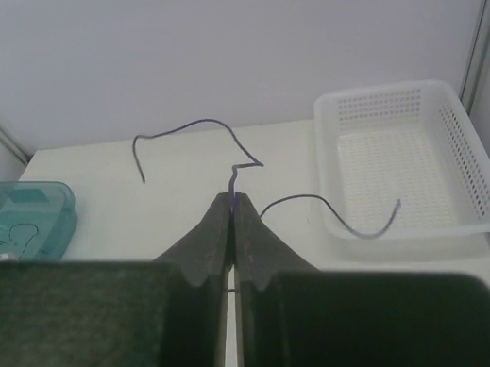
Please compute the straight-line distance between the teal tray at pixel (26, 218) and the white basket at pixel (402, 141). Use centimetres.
About 92.1 centimetres apart.
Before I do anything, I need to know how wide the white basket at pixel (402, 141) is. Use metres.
That'd be about 0.268 metres.
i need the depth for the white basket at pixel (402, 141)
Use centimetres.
About 77.9 centimetres.
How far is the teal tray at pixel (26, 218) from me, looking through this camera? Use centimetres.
The teal tray at pixel (26, 218) sits about 93.1 centimetres away.
